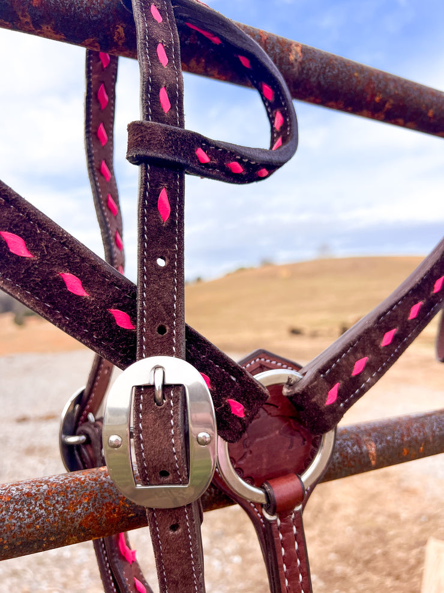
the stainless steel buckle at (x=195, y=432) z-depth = 22.3cm.
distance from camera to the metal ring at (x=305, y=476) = 27.7cm.
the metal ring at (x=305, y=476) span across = 6.5cm.
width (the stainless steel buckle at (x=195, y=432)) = 4.4cm.
